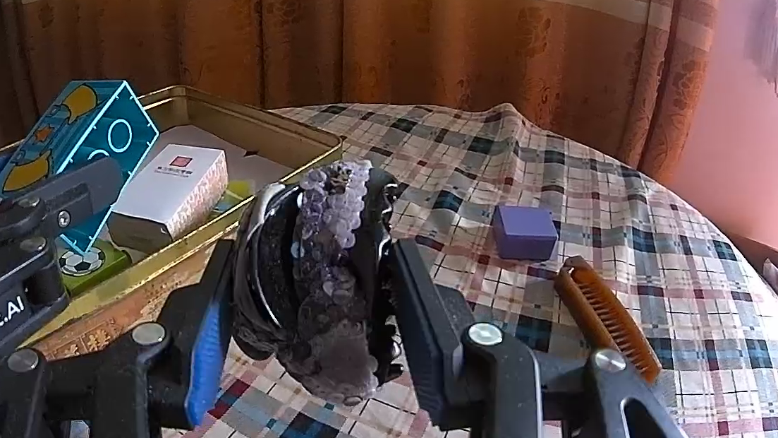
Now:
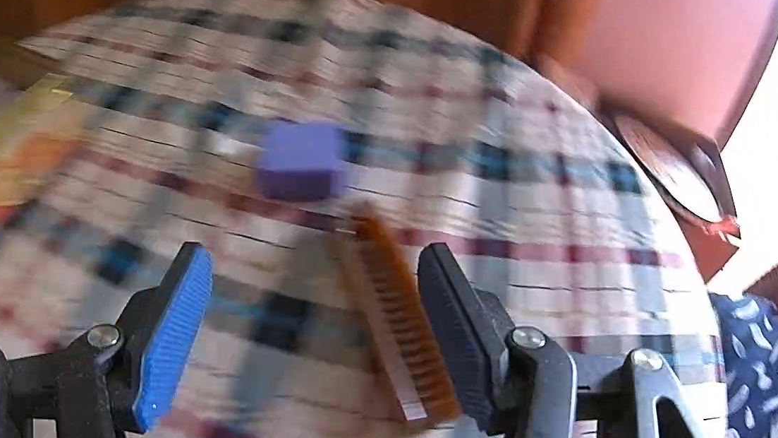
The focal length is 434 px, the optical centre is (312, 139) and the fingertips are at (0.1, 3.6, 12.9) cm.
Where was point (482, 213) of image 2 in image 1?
[641, 271]
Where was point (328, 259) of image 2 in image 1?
[554, 296]
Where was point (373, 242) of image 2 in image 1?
[587, 281]
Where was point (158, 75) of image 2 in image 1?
[385, 166]
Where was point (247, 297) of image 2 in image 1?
[507, 319]
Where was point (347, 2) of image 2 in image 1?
[523, 128]
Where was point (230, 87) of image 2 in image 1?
[449, 181]
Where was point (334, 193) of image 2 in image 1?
[551, 255]
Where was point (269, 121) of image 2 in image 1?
[486, 207]
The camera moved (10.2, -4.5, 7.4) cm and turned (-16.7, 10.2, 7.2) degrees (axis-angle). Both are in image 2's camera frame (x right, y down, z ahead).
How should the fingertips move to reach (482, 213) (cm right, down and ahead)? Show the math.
In image 1: (641, 271)
Lens distortion: too large to triangulate
Depth by eye: about 19.5 cm
Right of the camera: about 8.1 cm
Down from the camera: about 3.6 cm
Offset = (right, down, depth) - fingertips = (8.1, 3.6, 19.5) - (0.1, 3.6, 12.9) = (8.0, 0.0, 6.6) cm
Is that point where the fingertips would close? no
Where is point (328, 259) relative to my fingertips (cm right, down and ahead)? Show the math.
In image 1: (554, 296)
Lens distortion: too large to triangulate
Depth by eye: about 18.5 cm
Right of the camera: about 0.7 cm
Down from the camera: about 5.3 cm
Offset = (right, down, depth) - fingertips = (0.7, 5.3, 18.5) - (0.1, 3.6, 12.9) = (0.6, 1.7, 5.6) cm
Is that point where the fingertips would close? no
